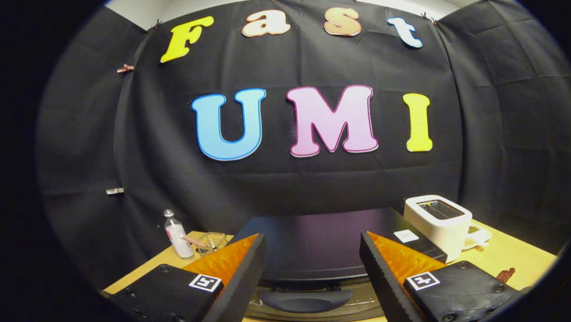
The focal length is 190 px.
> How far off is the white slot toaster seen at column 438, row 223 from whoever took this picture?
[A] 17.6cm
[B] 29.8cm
B
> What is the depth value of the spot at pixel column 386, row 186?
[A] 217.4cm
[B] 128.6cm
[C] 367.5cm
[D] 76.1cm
D
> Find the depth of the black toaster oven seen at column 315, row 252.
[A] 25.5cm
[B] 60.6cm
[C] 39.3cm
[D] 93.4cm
A
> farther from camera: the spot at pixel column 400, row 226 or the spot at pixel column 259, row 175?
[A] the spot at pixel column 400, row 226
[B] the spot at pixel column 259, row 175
B
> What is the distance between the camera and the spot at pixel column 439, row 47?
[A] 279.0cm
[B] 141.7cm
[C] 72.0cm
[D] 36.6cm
C
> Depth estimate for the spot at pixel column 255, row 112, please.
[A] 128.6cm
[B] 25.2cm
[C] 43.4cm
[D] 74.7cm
D
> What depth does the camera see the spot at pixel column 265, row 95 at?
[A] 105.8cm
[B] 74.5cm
B
